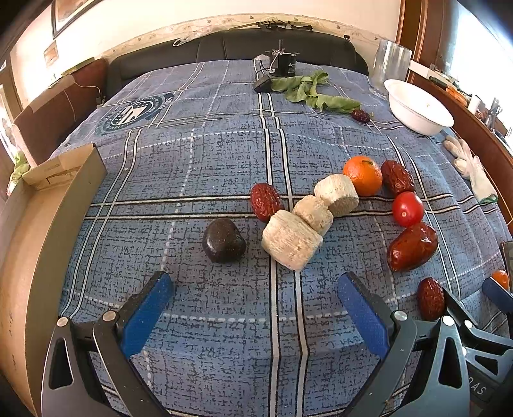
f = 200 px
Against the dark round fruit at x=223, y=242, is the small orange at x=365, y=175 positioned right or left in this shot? Right
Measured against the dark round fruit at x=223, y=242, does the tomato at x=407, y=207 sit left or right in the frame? Right
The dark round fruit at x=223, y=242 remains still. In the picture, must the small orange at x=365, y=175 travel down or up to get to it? Down
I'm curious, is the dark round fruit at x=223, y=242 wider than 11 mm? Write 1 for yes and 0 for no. 1
